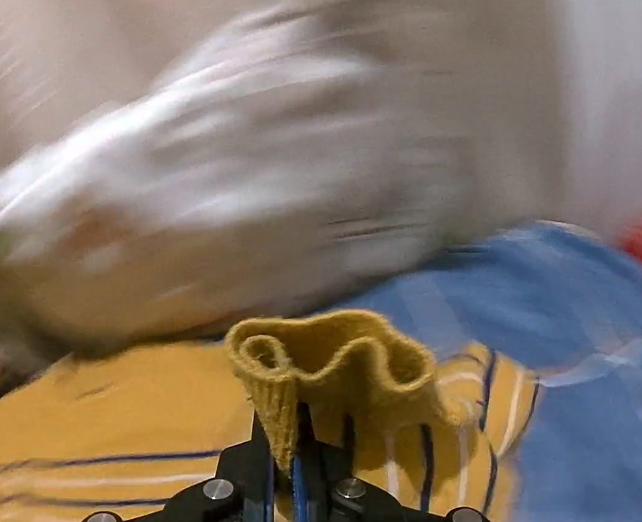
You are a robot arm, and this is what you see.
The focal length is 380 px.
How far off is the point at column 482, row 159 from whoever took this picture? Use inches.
It's 13.2 in away.

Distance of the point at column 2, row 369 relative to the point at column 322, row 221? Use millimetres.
~476 mm

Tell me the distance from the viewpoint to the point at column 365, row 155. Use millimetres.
It's about 271 mm away.

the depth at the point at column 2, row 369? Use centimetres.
Close to 36.5 cm.

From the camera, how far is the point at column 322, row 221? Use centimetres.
Close to 29.6 cm.

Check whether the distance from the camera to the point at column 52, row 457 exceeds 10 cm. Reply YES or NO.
YES.

